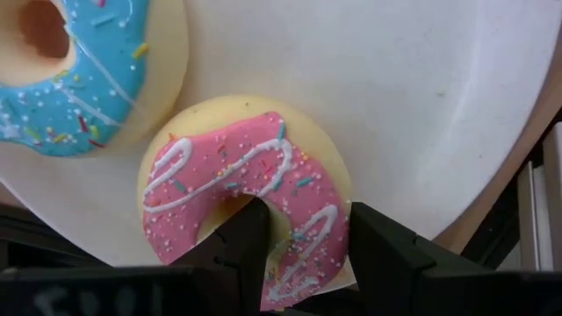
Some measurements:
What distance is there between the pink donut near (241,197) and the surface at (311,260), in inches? ~1.3 in
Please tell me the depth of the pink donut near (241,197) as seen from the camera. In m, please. ~0.100 m
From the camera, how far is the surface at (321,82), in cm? ~10.0 cm
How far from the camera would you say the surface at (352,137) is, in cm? ~10.7 cm
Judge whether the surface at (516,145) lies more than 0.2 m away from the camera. nope
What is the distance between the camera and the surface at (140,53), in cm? ~7.8 cm
